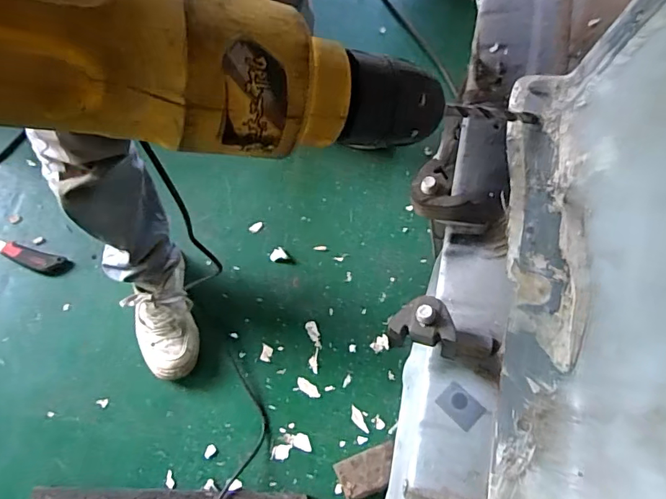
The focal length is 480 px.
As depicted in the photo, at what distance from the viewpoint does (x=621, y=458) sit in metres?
0.164

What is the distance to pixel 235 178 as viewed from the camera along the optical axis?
1.044 m

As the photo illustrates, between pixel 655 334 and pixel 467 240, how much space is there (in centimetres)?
30.2

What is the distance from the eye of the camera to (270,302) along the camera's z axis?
95.9 cm

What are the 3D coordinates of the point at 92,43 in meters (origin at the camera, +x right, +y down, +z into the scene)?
(-0.075, -0.064, 0.149)

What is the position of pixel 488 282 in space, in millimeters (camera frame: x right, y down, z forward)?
(141, 30, 436)

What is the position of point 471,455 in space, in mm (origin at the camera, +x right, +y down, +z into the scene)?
(109, 162, 379)

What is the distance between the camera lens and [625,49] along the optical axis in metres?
0.206

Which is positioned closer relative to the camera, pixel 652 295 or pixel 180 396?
pixel 652 295

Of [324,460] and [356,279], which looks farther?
[356,279]

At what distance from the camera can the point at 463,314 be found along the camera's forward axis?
1.411ft

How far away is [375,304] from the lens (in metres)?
0.953

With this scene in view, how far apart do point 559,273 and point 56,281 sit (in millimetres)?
1012

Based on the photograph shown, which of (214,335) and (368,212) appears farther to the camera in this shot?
(368,212)

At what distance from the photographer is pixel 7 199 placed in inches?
41.31

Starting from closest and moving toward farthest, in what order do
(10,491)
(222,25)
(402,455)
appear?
(222,25) < (402,455) < (10,491)

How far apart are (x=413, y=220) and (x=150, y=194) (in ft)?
1.704

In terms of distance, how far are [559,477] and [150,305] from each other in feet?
2.622

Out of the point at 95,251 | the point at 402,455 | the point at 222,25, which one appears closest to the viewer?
the point at 222,25

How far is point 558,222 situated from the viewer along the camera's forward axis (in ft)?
0.734

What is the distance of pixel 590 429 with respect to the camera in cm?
18.0

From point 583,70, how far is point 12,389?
1066 millimetres

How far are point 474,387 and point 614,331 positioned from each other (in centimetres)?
23.6
